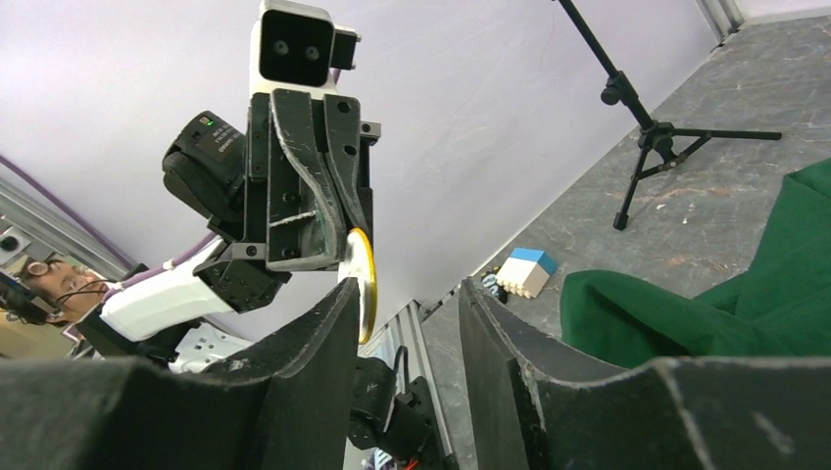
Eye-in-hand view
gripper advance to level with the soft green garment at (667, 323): 4.7 cm
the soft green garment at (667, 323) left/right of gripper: right
